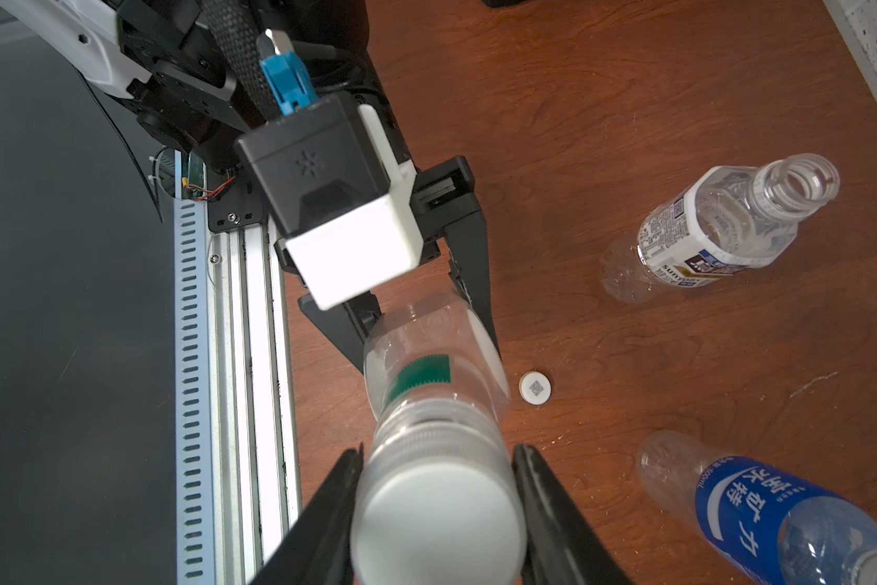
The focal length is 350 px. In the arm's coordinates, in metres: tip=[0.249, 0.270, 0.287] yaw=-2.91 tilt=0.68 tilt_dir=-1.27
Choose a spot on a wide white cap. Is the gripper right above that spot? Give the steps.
Wide white cap: at (440, 519)
Where the gripper would land: (443, 469)
Offset right in the picture ≈ 0.000 m
Offset up in the picture ≈ -0.003 m
Picture right, in the arm's axes = (cos(yaw), sin(yaw)) = (cos(-2.91), sin(-2.91)) = (-0.973, -0.230)
Picture up, in the arm's axes = (-sin(yaw), cos(yaw)) = (0.230, -0.973)
Move = offset right × picture right + offset up × picture up = 0.000 × (-0.973, -0.230) + (-0.003) × (0.230, -0.973) = (-0.001, 0.003) m
Target = tip + move = (0.249, 0.270) + (-0.001, 0.003) = (0.248, 0.273) m
Distance to move = √((-0.001)² + 0.003²) = 0.003 m
Lined up (within 0.02 m)? 0.003 < 0.02, so yes
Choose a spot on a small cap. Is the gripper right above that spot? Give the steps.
Small cap: at (537, 389)
Where the gripper would land: (443, 469)
Offset right in the picture ≈ 0.081 m
Offset up in the picture ≈ -0.006 m, ignoring height (the point only appears above the landing spot because of the viewpoint)
Picture right, in the arm's axes = (cos(yaw), sin(yaw)) = (cos(-2.91), sin(-2.91)) = (-0.973, -0.230)
Picture up, in the arm's axes = (-sin(yaw), cos(yaw)) = (0.230, -0.973)
Move = offset right × picture right + offset up × picture up = 0.081 × (-0.973, -0.230) + (-0.006) × (0.230, -0.973) = (-0.080, -0.013) m
Target = tip + move = (0.249, 0.270) + (-0.080, -0.013) = (0.169, 0.257) m
Distance to move = √((-0.080)² + (-0.013)²) = 0.081 m
Lined up (within 0.02 m)? 0.081 ≥ 0.02, so no
